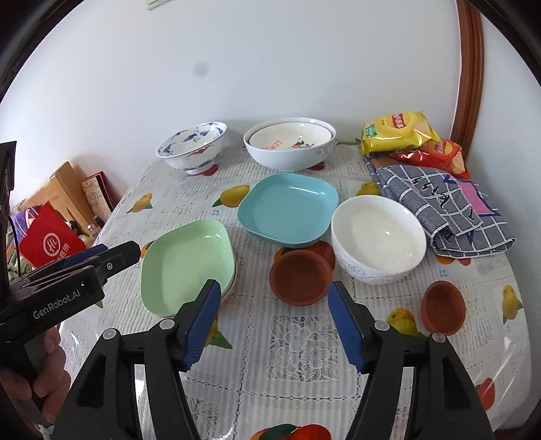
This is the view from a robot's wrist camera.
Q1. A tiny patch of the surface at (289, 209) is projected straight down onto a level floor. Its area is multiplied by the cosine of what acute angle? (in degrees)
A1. 6 degrees

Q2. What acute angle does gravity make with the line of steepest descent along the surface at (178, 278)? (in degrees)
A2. 88 degrees

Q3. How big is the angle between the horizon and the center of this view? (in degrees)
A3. 46 degrees

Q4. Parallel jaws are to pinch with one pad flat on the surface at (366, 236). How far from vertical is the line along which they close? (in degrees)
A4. 20 degrees

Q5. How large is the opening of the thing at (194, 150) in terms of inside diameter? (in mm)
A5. 168 millimeters

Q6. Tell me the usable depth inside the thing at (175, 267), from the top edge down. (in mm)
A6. 24 millimeters

